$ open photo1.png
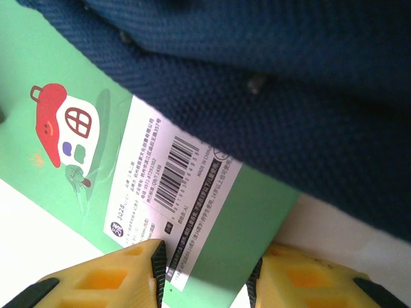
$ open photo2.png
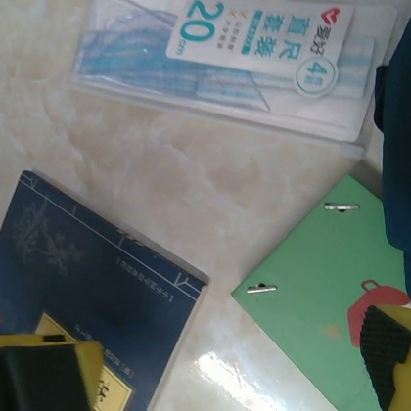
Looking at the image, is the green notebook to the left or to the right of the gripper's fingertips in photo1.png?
left
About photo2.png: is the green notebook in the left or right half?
right
